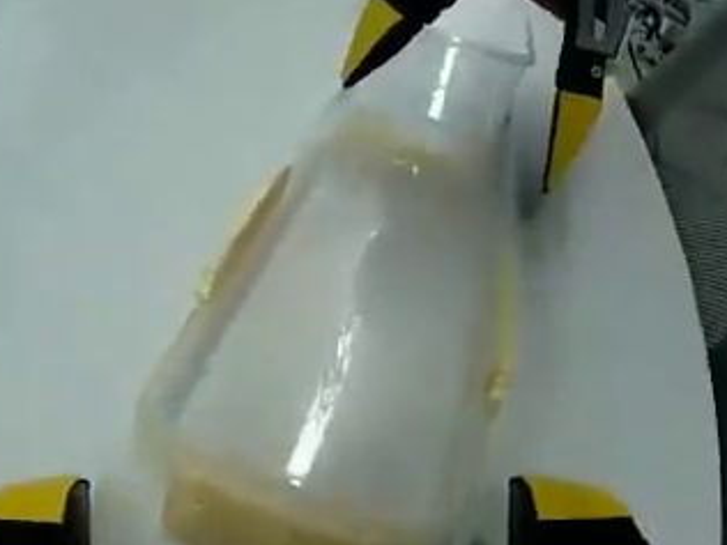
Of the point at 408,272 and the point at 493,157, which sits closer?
the point at 408,272

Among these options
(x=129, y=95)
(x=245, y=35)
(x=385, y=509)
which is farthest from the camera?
(x=245, y=35)

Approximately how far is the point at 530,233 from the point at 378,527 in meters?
0.16

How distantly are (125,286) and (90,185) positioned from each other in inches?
2.73

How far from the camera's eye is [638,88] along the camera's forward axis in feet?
1.33

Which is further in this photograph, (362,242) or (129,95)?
(129,95)

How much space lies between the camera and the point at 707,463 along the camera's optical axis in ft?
0.53

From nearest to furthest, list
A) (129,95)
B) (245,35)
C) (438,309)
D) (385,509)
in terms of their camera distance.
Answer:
(385,509) < (438,309) < (129,95) < (245,35)

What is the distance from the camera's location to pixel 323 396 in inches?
6.33

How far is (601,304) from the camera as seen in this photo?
0.693 feet

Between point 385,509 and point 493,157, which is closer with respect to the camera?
point 385,509

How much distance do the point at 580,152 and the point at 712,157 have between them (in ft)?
0.45

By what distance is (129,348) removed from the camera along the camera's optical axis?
15.8cm

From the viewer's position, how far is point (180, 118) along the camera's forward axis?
0.828 feet

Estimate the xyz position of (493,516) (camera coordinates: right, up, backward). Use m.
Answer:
(0.044, -0.079, -0.141)

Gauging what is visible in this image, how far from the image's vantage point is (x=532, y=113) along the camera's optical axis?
329 mm

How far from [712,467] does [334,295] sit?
0.18 m

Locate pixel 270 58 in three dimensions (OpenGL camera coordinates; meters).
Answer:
(-0.064, 0.151, -0.316)

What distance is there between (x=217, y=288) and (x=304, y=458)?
0.07 m

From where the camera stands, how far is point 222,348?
0.17m

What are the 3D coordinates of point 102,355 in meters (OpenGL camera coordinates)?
(-0.092, -0.030, -0.154)

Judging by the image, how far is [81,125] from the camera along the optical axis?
238 millimetres

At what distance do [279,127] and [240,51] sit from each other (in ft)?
0.35
